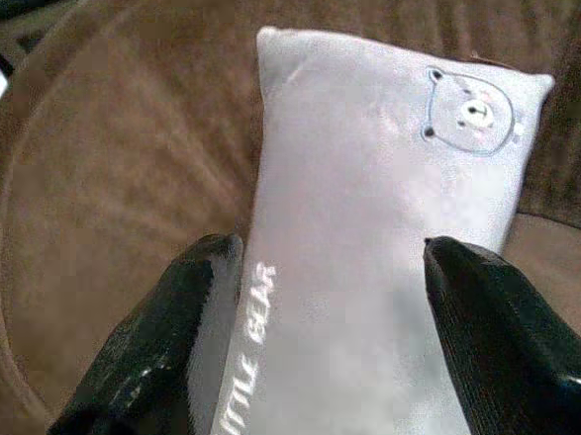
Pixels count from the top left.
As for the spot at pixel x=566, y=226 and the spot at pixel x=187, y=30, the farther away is the spot at pixel x=566, y=226.
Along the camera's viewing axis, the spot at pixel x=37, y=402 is 34 cm out.
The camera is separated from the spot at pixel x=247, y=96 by 41 cm.
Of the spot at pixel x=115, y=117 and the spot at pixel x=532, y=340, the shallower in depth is the spot at pixel x=532, y=340.
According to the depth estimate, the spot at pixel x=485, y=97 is 31 cm from the camera.
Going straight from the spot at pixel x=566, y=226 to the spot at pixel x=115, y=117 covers 53 cm.
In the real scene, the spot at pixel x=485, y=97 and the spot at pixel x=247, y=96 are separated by 22 cm, point to point.
